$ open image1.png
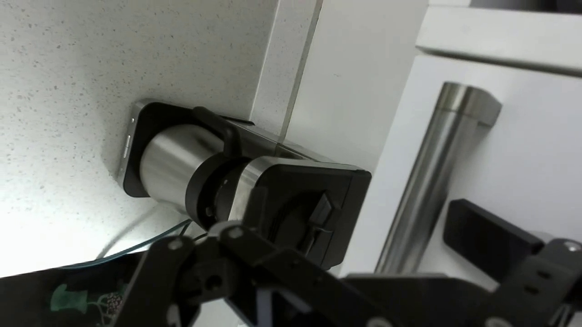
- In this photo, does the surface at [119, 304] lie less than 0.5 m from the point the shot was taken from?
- No.
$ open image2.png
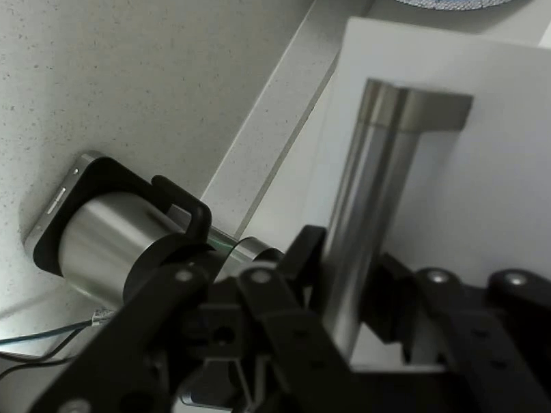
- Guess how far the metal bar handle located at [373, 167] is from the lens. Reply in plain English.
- 0.13 m from the camera.
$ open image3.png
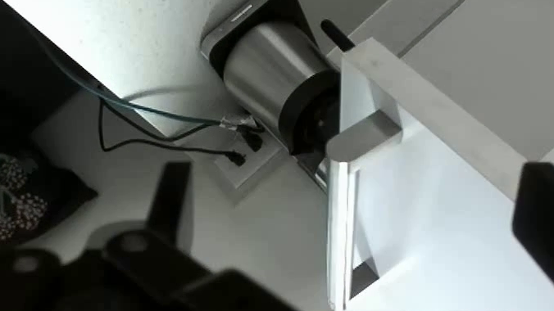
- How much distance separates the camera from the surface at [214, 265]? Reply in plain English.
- 1.13 m.
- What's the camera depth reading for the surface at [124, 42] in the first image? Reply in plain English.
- 0.53 m or so.
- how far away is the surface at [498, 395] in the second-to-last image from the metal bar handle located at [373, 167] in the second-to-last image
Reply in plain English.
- Around 0.06 m.
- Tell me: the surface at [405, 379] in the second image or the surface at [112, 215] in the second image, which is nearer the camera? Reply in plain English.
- The surface at [405, 379] in the second image sits closer.
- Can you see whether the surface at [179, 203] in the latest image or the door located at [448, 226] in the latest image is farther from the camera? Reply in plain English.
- Looks like the door located at [448, 226] in the latest image.
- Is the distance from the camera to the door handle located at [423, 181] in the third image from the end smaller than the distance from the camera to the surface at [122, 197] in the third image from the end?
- Yes.
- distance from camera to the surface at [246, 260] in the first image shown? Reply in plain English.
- I'd estimate 0.10 m.
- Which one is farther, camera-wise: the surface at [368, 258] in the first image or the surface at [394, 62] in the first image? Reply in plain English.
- I'd go with the surface at [394, 62] in the first image.
